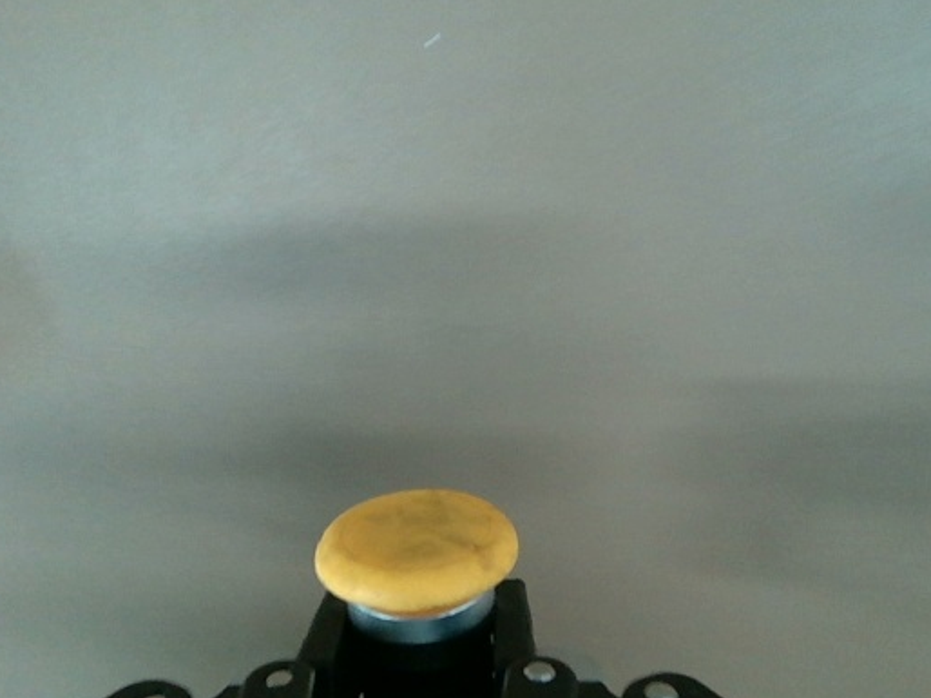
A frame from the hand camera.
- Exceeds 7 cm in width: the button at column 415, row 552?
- No.
